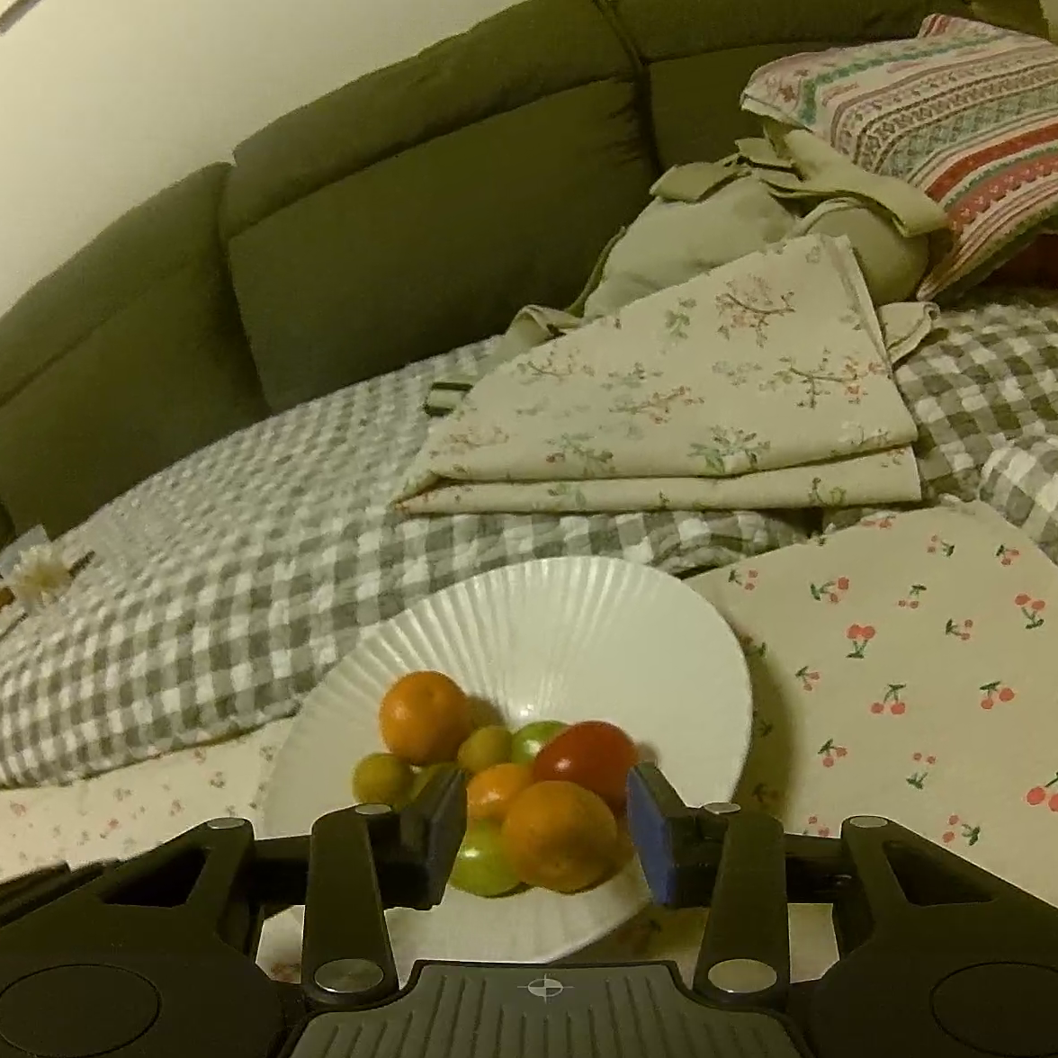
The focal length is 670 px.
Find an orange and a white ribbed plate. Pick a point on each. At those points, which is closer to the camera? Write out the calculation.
Orange: at (423, 717), depth ≈ 28.2 cm
White ribbed plate: at (569, 640), depth ≈ 31.4 cm
Comparison: 28.2 < 31.4
Closer to the camera: orange
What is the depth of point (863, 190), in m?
0.347
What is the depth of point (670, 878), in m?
0.092
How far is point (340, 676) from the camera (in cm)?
32.9
